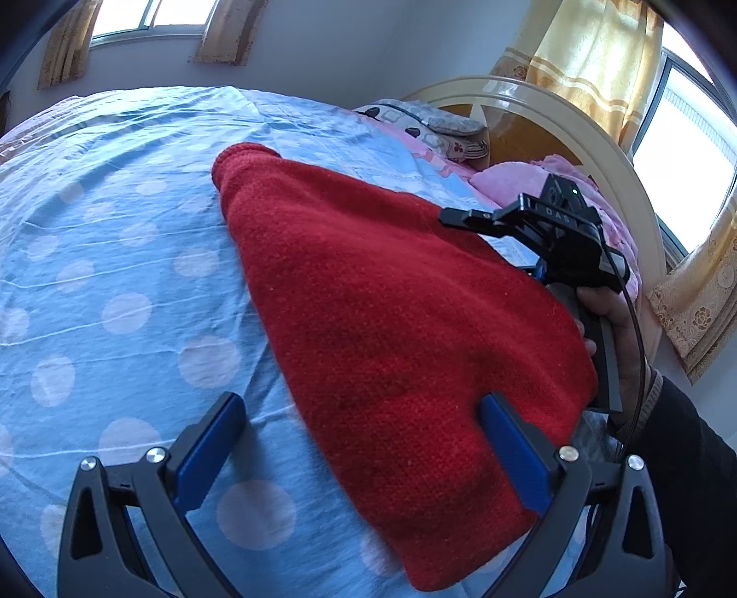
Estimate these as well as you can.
<question>What's the camera's distance to point [387, 74]?
1) 470.6cm 2) 74.8cm 3) 254.9cm 4) 138.1cm</question>
<answer>4) 138.1cm</answer>
<question>Quick sanity check: point [154, 395] more than 4.4cm out from the camera?
1) Yes 2) No</question>
<answer>1) Yes</answer>
<question>So how far away from us is point [329, 286] in this picture?
1) 5.7cm 2) 11.2cm</question>
<answer>2) 11.2cm</answer>
<question>Guess how far point [132, 292] is from the lens.
1) 3.5cm 2) 1.9cm 3) 6.2cm 4) 11.1cm</question>
<answer>4) 11.1cm</answer>
<question>Is point [286, 344] more than 7cm from where the picture was taken?
1) No 2) Yes</question>
<answer>2) Yes</answer>
<question>Distance of point [254, 329] from the lens?
1) 2.3cm 2) 7.3cm 3) 13.1cm 4) 4.1cm</question>
<answer>3) 13.1cm</answer>
